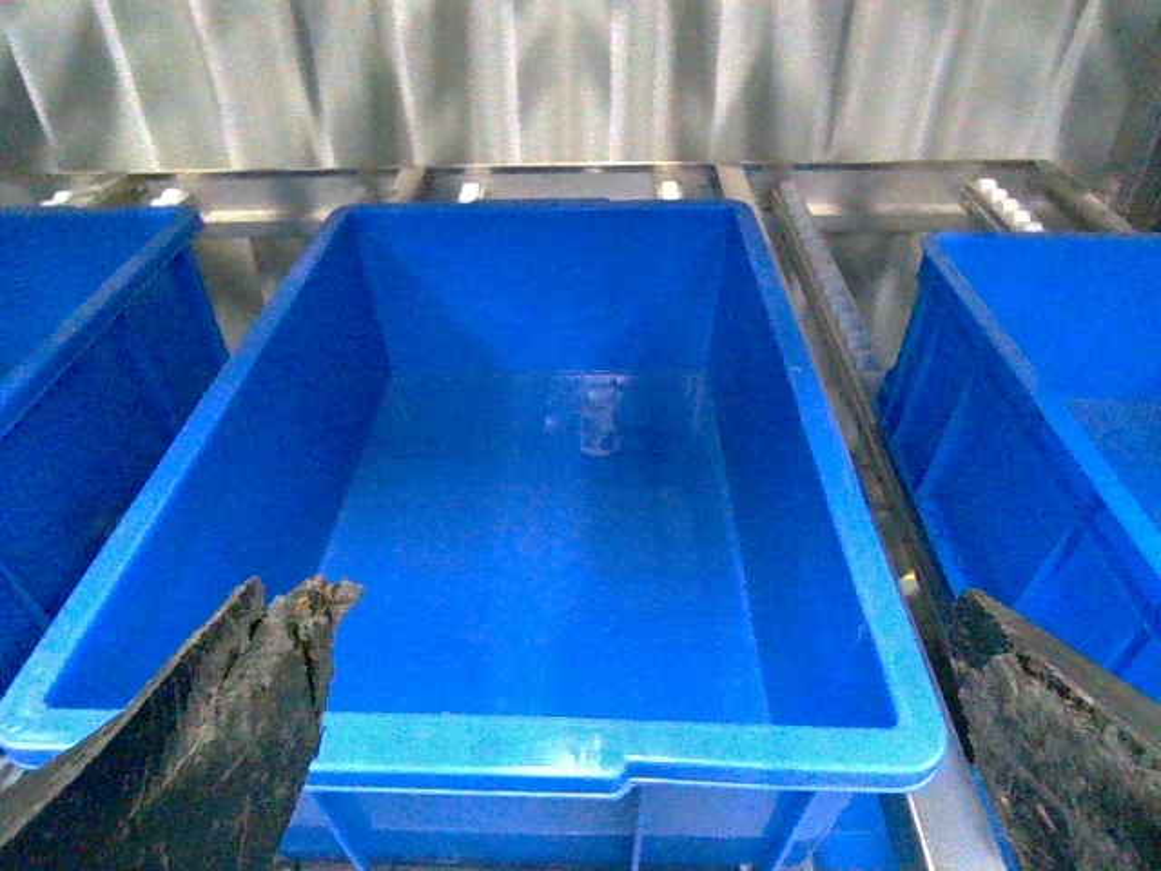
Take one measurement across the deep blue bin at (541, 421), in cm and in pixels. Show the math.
Actual size: about 35.2 cm
Edges: (121, 527), (875, 536)
Apparent size = sqrt((875 - 121)^2 + (536 - 527)^2) = 754 px
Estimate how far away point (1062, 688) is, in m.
0.076
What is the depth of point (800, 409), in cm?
41.8
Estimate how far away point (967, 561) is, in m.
0.490
